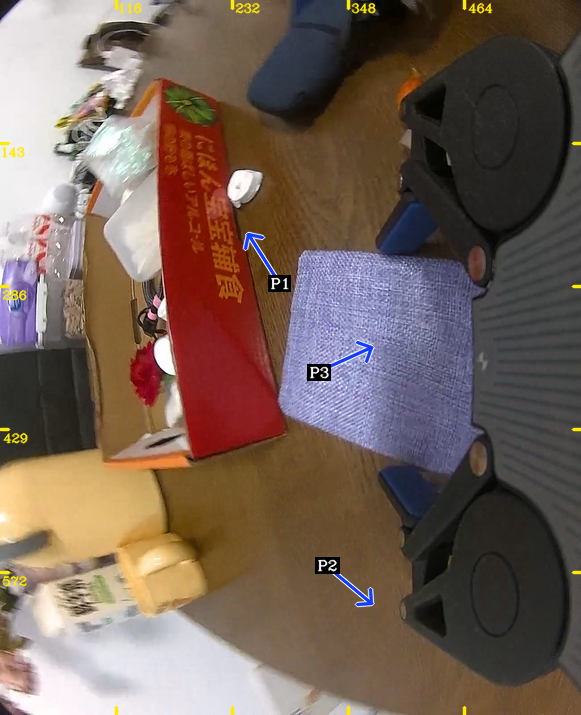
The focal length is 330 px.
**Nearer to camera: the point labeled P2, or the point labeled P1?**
the point labeled P2

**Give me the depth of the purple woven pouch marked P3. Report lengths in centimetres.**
The camera is 15.6 cm from the purple woven pouch marked P3.

